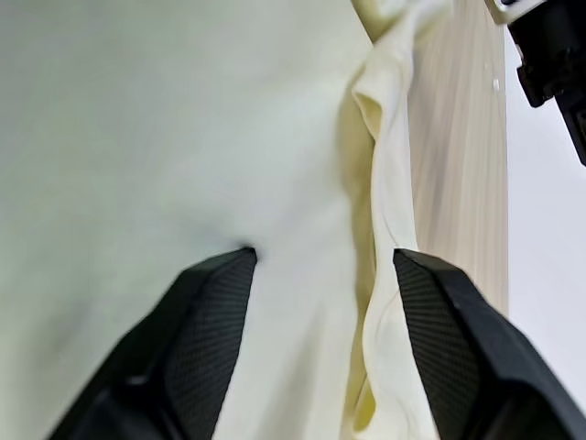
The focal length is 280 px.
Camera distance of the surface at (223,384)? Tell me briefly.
7.6 centimeters.
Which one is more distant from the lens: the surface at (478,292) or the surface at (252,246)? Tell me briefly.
The surface at (252,246) lies farther out.
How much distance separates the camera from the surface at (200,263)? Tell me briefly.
About 7.6 centimeters.
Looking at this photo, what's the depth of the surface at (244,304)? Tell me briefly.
9.3 centimeters or so.
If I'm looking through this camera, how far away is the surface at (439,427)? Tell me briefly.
Somewhere near 6.9 centimeters.
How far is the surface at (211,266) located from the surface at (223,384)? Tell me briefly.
About 3.2 centimeters, straight-line.
